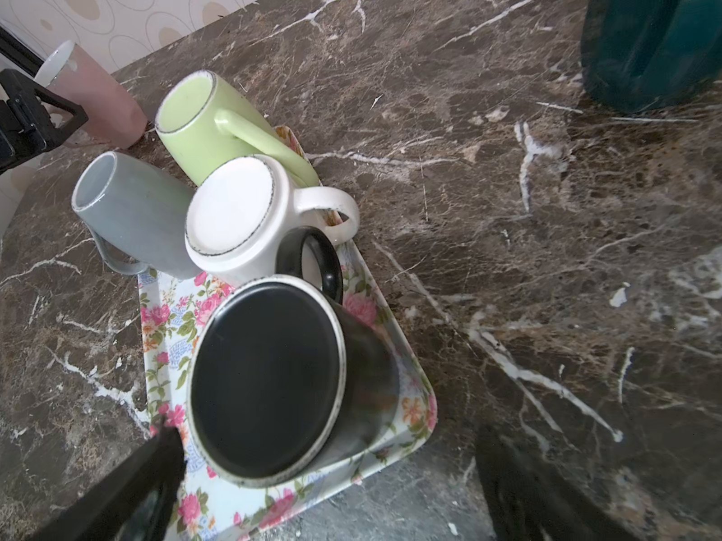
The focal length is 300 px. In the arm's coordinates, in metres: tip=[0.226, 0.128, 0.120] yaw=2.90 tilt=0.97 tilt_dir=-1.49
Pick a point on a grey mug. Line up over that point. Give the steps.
Grey mug: at (129, 201)
Where the gripper would land: (402, 429)
Error right in the image ≈ -0.174 m
Error up in the image ≈ 0.148 m
Image right, in the arm's axes = (cos(yaw), sin(yaw)) = (cos(2.90), sin(2.90)) = (-0.971, 0.239)
Image up, in the arm's axes = (-sin(yaw), cos(yaw)) = (-0.239, -0.971)
Move = error right · image right + error up · image up = -0.174 · (-0.971, 0.239) + 0.148 · (-0.239, -0.971) = (0.134, -0.185) m
Goal = tip + move = (0.226, 0.128) + (0.134, -0.185) = (0.360, -0.057) m
Distance to move = √(0.134² + (-0.185)²) = 0.228 m
Lined up already (within 0.02 m)? 0.228 ≥ 0.02, so no
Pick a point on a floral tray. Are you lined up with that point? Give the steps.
Floral tray: at (222, 511)
Where the gripper would land: (402, 429)
Error right in the image ≈ -0.132 m
Error up in the image ≈ -0.050 m
Image right, in the arm's axes = (cos(yaw), sin(yaw)) = (cos(2.90), sin(2.90)) = (-0.971, 0.239)
Image up, in the arm's axes = (-sin(yaw), cos(yaw)) = (-0.239, -0.971)
Move = error right · image right + error up · image up = -0.132 · (-0.971, 0.239) + (-0.050) · (-0.239, -0.971) = (0.140, 0.017) m
Goal = tip + move = (0.226, 0.128) + (0.140, 0.017) = (0.366, 0.145) m
Distance to move = √(0.140² + 0.017²) = 0.141 m
Lined up (within 0.02 m)? 0.141 ≥ 0.02, so no
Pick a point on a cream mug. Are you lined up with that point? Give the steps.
Cream mug: at (249, 204)
Where the gripper would land: (402, 429)
Error right in the image ≈ -0.064 m
Error up in the image ≈ 0.118 m
Image right, in the arm's axes = (cos(yaw), sin(yaw)) = (cos(2.90), sin(2.90)) = (-0.971, 0.239)
Image up, in the arm's axes = (-sin(yaw), cos(yaw)) = (-0.239, -0.971)
Move = error right · image right + error up · image up = -0.064 · (-0.971, 0.239) + 0.118 · (-0.239, -0.971) = (0.034, -0.130) m
Goal = tip + move = (0.226, 0.128) + (0.034, -0.130) = (0.260, -0.002) m
Distance to move = √(0.034² + (-0.130)²) = 0.134 m
Lined up (within 0.02 m)? 0.134 ≥ 0.02, so no
